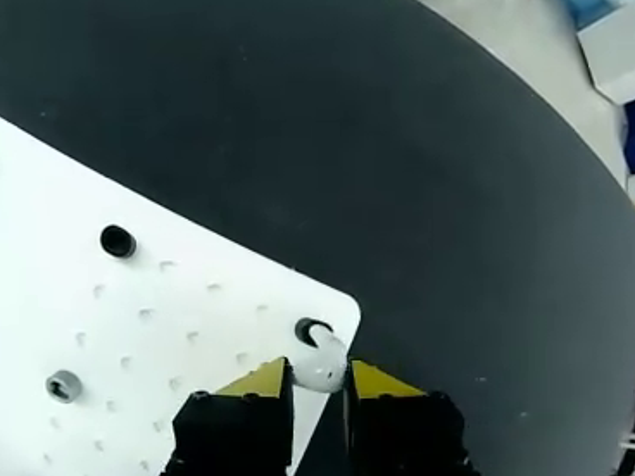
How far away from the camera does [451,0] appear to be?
1.312 meters

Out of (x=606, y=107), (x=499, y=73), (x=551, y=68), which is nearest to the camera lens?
(x=499, y=73)

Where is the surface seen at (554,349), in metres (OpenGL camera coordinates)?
(0.163, -0.079, -0.205)

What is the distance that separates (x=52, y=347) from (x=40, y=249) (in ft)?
0.124

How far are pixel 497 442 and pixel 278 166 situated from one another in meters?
0.206

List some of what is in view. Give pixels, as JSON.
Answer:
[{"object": "small white earbud", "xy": [316, 350]}]

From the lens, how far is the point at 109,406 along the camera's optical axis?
11.3 centimetres

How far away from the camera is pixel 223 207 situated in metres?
0.144

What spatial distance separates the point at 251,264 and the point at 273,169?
43mm

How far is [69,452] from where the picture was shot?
4.05 inches

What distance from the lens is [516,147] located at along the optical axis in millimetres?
211

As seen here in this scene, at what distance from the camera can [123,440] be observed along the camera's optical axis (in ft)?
0.368

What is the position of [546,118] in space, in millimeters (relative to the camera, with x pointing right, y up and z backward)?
(177, 91, -230)

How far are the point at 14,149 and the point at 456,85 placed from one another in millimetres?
236

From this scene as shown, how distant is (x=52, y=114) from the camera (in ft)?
0.399

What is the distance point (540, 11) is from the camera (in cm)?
163.5

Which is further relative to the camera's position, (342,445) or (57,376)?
(342,445)

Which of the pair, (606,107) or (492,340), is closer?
(492,340)
